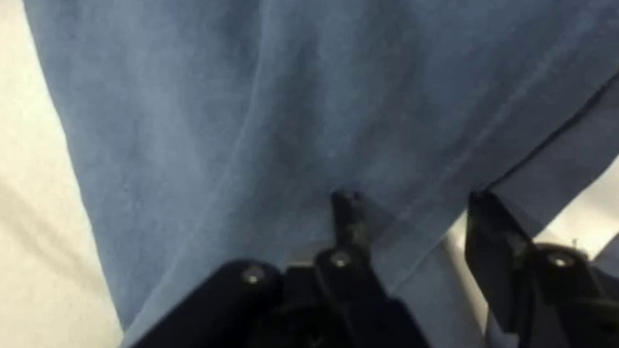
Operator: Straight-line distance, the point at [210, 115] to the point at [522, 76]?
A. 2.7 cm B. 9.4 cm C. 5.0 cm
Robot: B
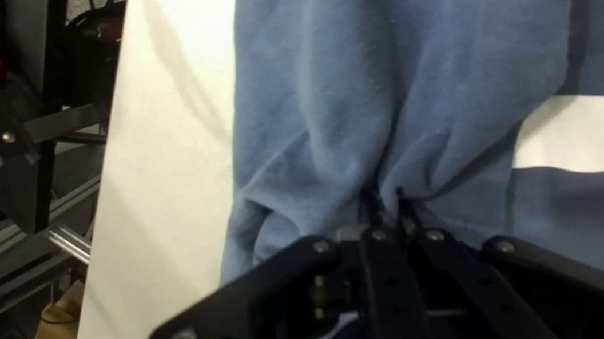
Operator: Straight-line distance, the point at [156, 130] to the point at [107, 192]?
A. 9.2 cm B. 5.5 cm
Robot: A
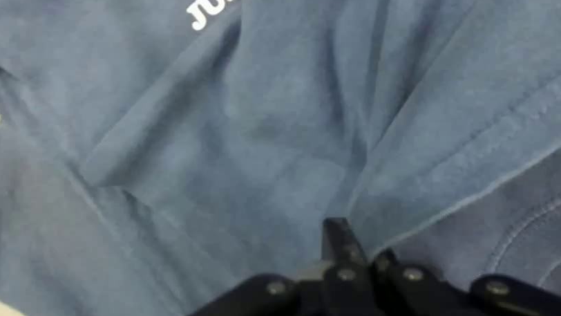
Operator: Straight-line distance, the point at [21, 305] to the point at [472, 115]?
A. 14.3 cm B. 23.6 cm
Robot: B
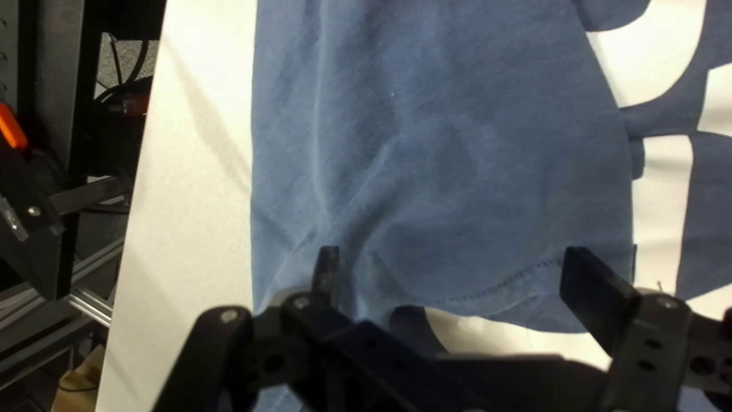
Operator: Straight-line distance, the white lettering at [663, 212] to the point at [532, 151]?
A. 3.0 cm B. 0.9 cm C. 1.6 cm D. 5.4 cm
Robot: D
